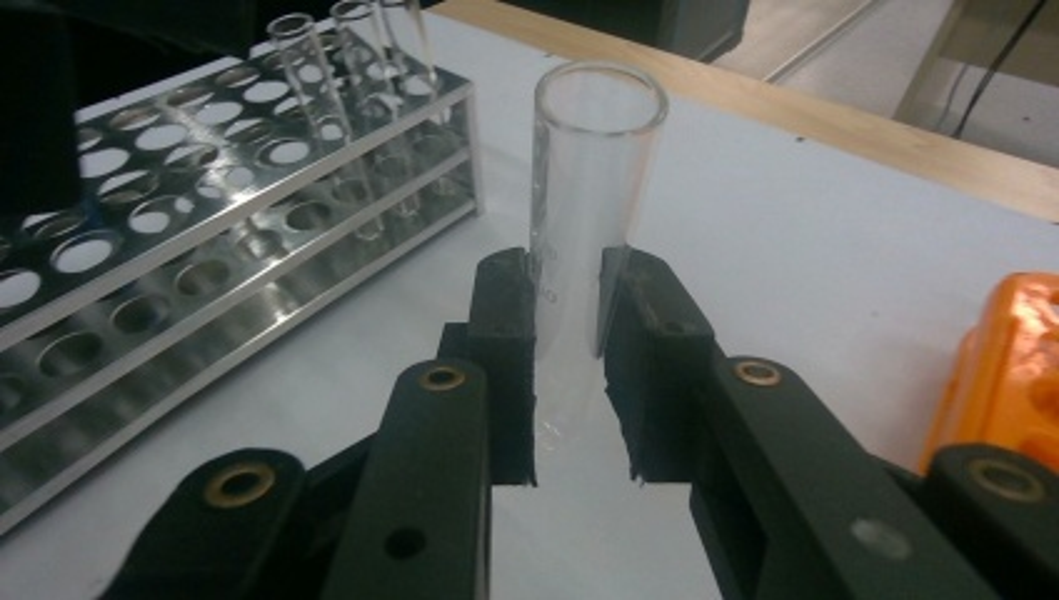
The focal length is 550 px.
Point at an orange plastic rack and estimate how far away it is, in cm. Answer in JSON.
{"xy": [997, 411], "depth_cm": 15.2}
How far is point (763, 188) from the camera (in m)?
0.303
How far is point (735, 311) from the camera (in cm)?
24.2
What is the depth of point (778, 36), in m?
2.074
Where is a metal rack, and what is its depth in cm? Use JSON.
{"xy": [146, 313], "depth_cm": 19.1}
